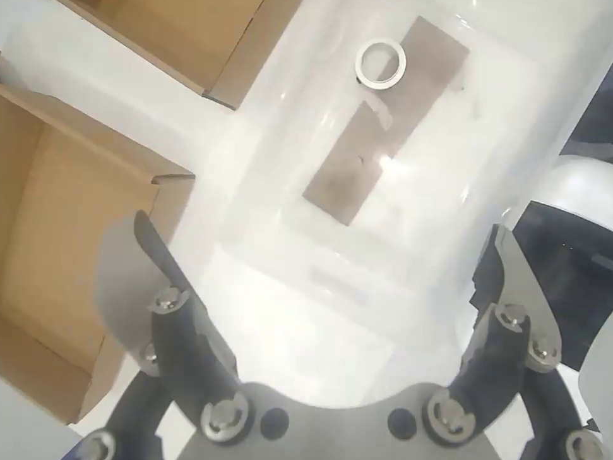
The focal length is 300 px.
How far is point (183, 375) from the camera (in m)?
0.066
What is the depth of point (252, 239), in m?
0.266
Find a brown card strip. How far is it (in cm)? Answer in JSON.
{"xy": [351, 171], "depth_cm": 31.7}
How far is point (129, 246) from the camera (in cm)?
8.3
